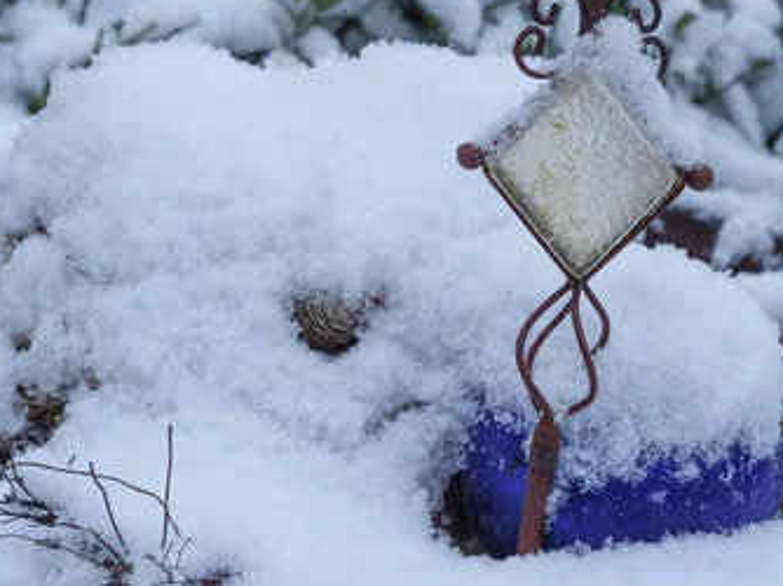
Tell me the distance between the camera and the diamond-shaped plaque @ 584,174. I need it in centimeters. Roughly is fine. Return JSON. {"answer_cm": 112}
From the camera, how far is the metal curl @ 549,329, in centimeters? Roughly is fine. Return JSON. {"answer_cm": 112}
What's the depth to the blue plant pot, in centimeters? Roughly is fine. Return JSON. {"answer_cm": 113}
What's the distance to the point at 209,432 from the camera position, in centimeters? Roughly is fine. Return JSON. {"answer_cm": 115}
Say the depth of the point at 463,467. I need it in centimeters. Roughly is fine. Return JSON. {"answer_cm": 118}
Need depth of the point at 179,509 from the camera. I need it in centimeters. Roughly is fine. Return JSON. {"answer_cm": 108}
